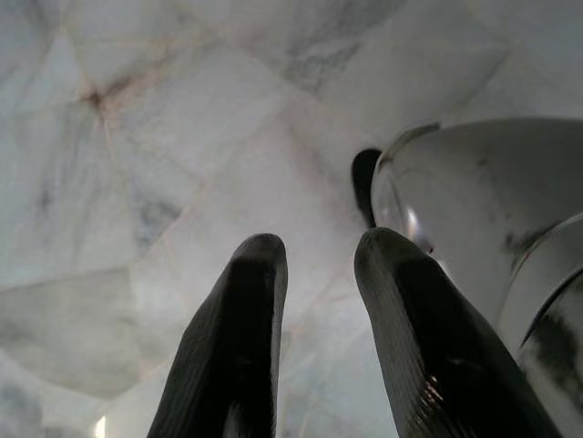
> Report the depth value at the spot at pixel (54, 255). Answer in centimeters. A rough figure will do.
72 cm.
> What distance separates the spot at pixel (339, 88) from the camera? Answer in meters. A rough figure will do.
0.63 m or so.
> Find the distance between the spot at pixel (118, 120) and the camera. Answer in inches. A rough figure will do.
27 in or so.
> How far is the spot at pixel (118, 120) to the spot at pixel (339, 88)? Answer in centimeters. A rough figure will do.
40 cm
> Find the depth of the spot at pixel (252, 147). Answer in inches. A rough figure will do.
About 26 in from the camera.
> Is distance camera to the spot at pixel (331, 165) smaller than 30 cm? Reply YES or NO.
NO
